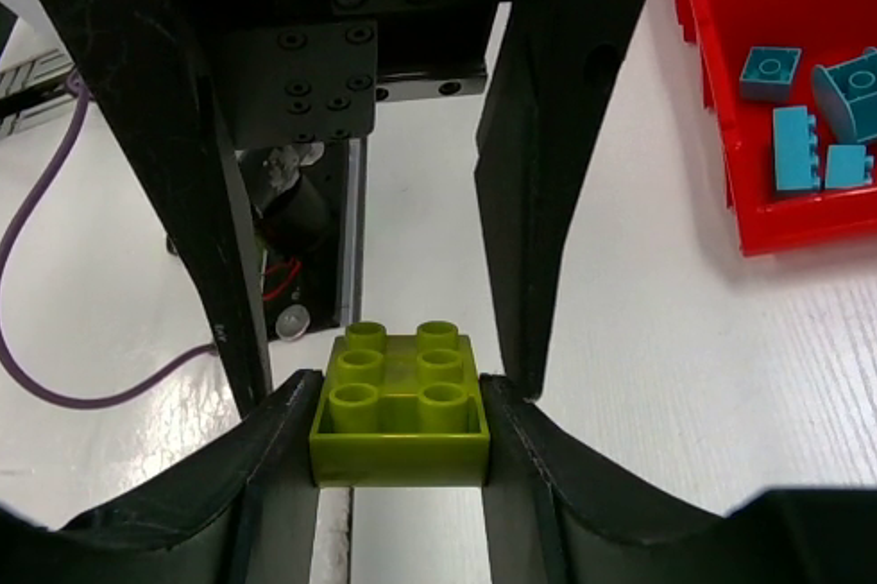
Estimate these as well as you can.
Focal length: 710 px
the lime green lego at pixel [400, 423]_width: 3.0 centimetres.
